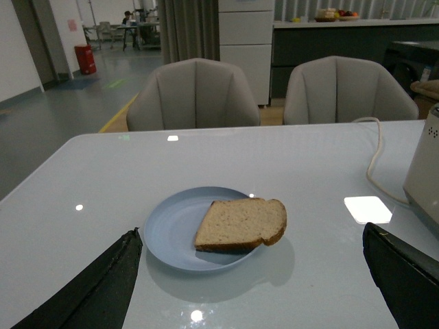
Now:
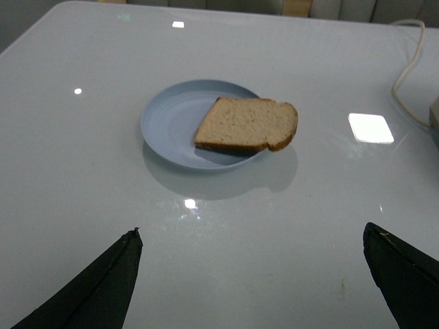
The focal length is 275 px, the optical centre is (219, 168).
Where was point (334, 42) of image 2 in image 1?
[308, 141]
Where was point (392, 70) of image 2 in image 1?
[363, 158]
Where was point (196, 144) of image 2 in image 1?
[196, 247]
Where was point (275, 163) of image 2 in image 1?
[273, 256]
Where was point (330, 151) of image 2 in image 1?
[323, 238]
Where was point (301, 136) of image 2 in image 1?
[293, 227]
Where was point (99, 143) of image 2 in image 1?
hidden
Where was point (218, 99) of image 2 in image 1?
[213, 202]
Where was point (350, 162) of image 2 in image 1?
[344, 246]
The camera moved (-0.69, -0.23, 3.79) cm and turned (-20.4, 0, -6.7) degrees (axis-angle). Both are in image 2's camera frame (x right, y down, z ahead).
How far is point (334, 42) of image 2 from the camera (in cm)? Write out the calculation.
Match in image 1: (308, 141)
Lens distortion: small
Corrected for the turn = (308, 141) rotated by (20.4, 0, 6.7) degrees = (326, 46)
Disparity in x = 326 − 334 = -8 px, too small to triangulate
Depth ≈ 63.6 cm
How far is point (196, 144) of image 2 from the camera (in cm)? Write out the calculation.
Match in image 1: (196, 247)
Lens distortion: small
Corrected for the turn = (196, 247) rotated by (20.4, 0, 6.7) degrees = (194, 144)
Disparity in x = 194 − 196 = -2 px, too small to triangulate
Depth ≈ 38.6 cm
